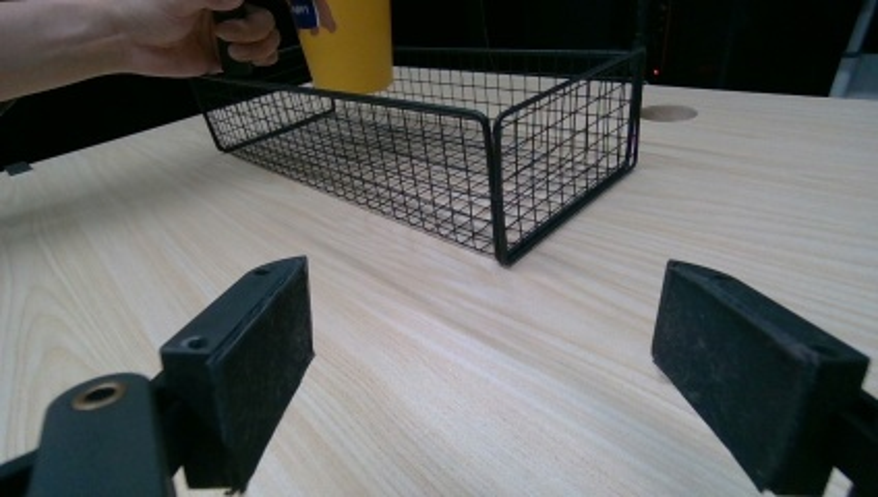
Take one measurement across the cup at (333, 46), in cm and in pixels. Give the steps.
Real span ~ 6.2 cm
Opposite edges: (301, 46), (390, 46)
Span in the image = 390 - 301 = 89 px
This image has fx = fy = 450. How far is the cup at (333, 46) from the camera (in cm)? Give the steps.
Depth = focal length * real span / span in the image = 450 * 6.2 / 89 = 31.3 cm
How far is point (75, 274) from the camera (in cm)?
28.5
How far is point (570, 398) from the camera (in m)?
0.159
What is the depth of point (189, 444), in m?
0.063
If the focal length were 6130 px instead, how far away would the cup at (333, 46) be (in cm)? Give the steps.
Depth = focal length * real span / span in the image = 6130 * 6.2 / 89 = 427.0 cm
